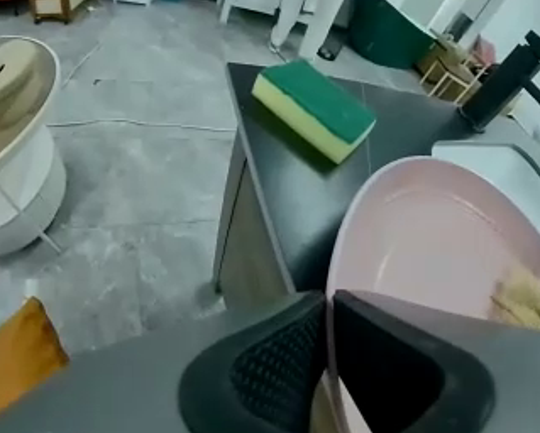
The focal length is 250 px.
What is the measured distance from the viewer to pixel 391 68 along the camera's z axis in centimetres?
223.3

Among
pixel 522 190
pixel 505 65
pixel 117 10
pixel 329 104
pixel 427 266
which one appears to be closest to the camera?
pixel 427 266

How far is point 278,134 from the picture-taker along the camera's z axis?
0.175m

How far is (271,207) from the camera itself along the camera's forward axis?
14.7 centimetres

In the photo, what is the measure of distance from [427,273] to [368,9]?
260.5 centimetres

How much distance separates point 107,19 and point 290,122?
6.418 ft

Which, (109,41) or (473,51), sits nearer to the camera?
(109,41)

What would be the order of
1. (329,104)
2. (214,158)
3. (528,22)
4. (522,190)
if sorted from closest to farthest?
1. (329,104)
2. (522,190)
3. (214,158)
4. (528,22)

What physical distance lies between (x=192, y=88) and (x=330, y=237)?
51.75 inches

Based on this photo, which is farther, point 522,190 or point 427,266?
point 522,190

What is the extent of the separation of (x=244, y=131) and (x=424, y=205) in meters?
0.136

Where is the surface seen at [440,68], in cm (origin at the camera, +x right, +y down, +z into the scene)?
(179.1, -154.1, 199.9)

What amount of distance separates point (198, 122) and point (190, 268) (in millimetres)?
653

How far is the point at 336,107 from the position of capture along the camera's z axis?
0.568ft

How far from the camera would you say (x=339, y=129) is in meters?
0.161

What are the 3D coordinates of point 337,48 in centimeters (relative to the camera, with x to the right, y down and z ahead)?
(55.7, -147.2, 185.4)

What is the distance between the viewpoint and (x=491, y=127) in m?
0.345

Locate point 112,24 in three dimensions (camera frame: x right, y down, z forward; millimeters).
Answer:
(-1075, -1153, 1254)

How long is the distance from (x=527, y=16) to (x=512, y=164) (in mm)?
4999

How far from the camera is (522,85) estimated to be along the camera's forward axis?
21.7cm

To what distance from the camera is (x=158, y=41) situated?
130.4 cm

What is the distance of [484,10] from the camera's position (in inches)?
80.75

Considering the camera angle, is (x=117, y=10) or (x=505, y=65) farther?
(x=117, y=10)
